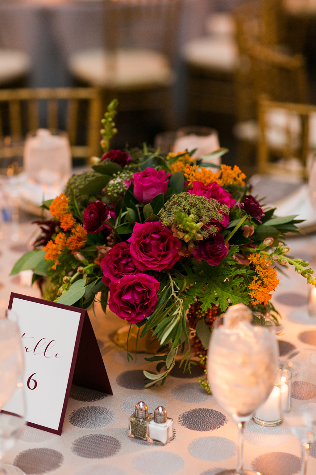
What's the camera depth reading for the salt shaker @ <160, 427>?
1023 millimetres

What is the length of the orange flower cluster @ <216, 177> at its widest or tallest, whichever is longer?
86 millimetres

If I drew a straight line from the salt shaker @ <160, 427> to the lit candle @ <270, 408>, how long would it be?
143 millimetres

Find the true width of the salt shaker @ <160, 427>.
30 millimetres

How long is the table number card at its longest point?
167 millimetres

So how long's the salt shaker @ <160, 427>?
46 millimetres

